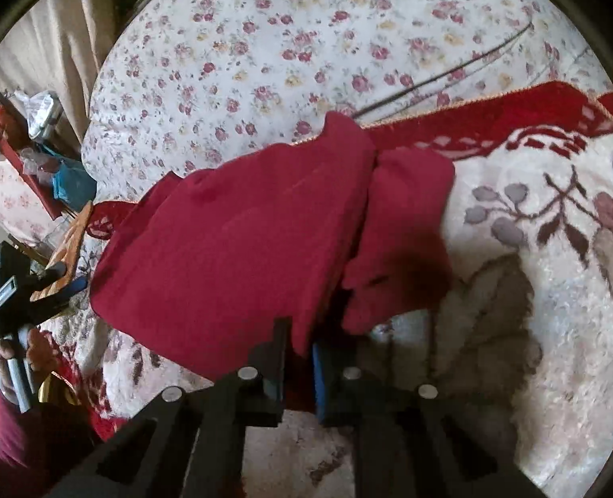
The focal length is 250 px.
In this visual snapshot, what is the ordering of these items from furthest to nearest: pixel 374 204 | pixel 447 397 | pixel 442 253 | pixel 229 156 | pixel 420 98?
pixel 229 156 > pixel 420 98 > pixel 374 204 > pixel 442 253 > pixel 447 397

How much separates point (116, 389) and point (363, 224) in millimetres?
305

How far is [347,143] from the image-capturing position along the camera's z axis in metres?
0.18

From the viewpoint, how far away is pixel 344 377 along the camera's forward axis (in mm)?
72

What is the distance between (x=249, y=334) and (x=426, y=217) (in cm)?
12.4

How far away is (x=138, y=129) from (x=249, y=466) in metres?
0.72

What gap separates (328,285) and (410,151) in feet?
0.44

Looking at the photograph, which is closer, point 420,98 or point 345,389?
point 345,389

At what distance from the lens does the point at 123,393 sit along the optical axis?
172 mm

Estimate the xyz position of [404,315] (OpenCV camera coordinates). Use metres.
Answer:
(0.054, 0.036, 0.124)

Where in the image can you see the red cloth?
(233, 249)

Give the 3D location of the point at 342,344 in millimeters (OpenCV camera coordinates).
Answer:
(15, 38, 91)

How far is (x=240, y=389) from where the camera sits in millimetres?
66

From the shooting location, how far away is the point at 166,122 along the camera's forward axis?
17.06 inches

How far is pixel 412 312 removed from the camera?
0.12 meters

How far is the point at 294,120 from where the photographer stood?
347mm

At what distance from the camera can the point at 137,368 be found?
183 mm
